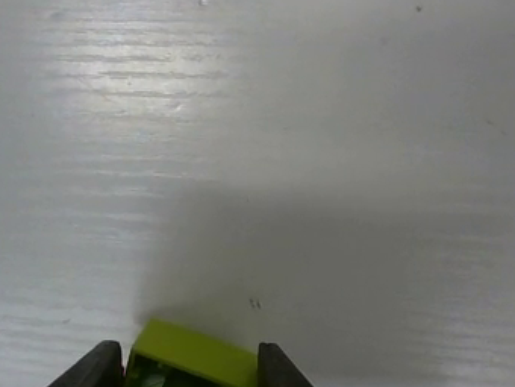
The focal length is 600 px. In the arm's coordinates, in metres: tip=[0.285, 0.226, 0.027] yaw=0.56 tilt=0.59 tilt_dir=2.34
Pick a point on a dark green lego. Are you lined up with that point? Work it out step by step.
Dark green lego: at (190, 383)
Spot straight below the gripper: (188, 357)
Gap right in the picture ~ 0.001 m
Gap up in the picture ~ -0.006 m
Picture right, in the arm's axes = (cos(yaw), sin(yaw)) = (cos(0.56), sin(0.56)) = (0.847, 0.531)
Picture up, in the arm's axes = (-sin(yaw), cos(yaw)) = (-0.531, 0.847)
Move = gap right * picture right + gap up * picture up = 0.001 * (0.847, 0.531) + (-0.006) * (-0.531, 0.847) = (0.004, -0.005) m
Goal = tip + move = (0.285, 0.226) + (0.004, -0.005) = (0.289, 0.221) m
Length of the move = sqrt(0.004**2 + (-0.005)**2) = 0.006 m
Lined up (within 0.02 m)? 0.006 < 0.02, so yes
